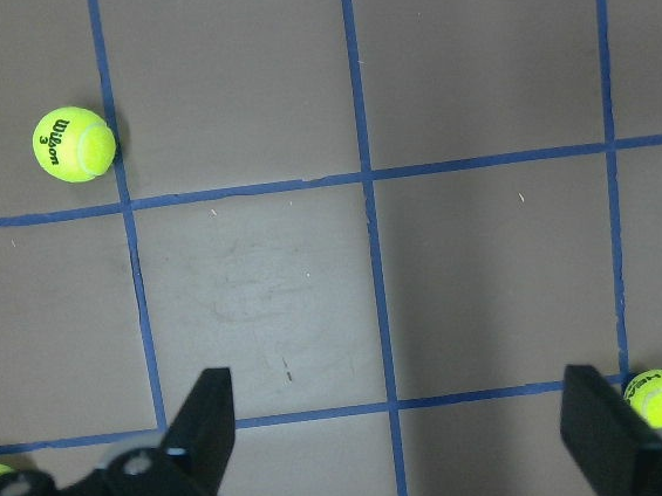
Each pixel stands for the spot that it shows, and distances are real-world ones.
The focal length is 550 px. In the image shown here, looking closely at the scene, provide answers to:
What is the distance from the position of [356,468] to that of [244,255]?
0.819 ft

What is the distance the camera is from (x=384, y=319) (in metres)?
0.550

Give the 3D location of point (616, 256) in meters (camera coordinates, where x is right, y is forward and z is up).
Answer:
(0.285, 0.533, -0.009)

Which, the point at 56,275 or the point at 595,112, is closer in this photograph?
the point at 595,112

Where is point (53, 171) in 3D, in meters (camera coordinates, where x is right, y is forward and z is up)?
(-0.244, 0.494, 0.068)

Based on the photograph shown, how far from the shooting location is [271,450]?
0.571 metres

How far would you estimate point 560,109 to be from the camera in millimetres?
519

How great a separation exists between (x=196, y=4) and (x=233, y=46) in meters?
0.052

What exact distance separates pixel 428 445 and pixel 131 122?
0.438 m

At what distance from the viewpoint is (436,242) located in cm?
53.9

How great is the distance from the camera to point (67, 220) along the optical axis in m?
0.551

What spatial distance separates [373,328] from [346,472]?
15.6cm

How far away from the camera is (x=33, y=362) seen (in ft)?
1.868

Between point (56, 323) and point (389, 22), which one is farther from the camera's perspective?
point (56, 323)

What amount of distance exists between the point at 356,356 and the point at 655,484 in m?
0.472

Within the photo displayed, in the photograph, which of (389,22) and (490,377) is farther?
(490,377)

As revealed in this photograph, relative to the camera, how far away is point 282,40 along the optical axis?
0.522m

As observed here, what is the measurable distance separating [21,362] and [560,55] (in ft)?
2.015

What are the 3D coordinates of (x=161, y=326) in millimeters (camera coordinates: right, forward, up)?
(-170, 560, -79)

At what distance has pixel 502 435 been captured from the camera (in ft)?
1.834

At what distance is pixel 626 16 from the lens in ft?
1.661
